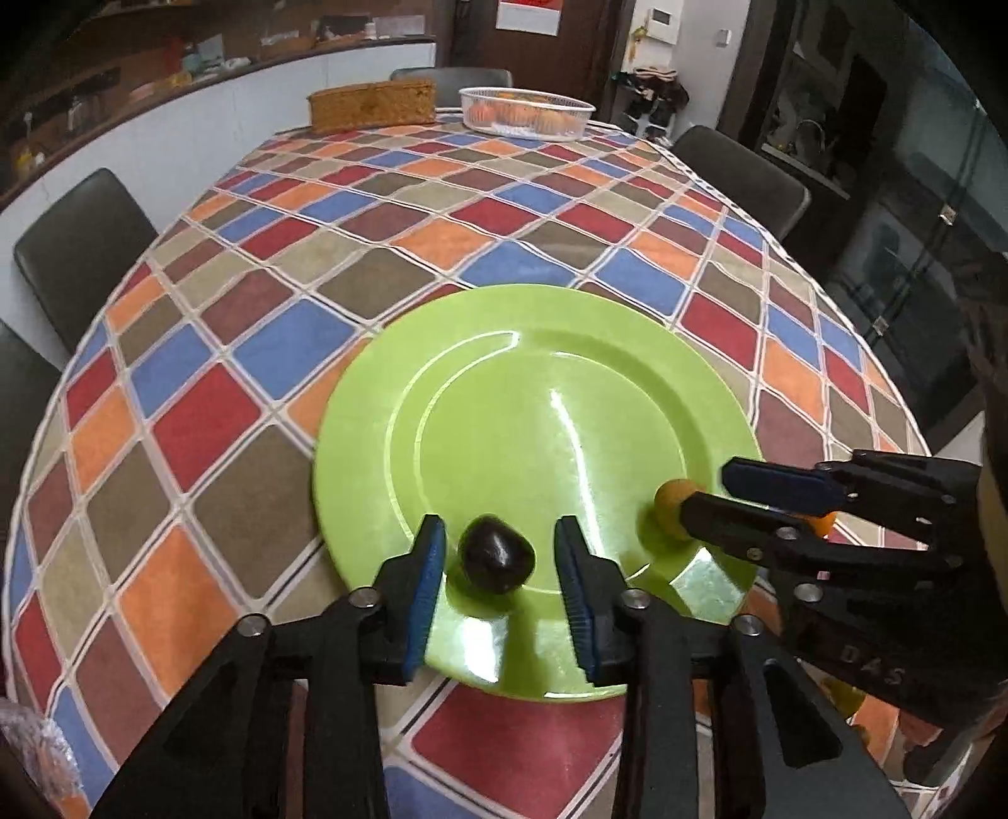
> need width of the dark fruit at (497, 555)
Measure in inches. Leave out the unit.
1.1
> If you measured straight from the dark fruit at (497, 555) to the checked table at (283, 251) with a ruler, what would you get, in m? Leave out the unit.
0.314
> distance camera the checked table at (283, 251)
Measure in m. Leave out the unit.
0.277
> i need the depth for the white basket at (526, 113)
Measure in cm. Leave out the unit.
50.4
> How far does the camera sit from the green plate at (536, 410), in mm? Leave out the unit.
195
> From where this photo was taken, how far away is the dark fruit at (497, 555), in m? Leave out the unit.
0.123
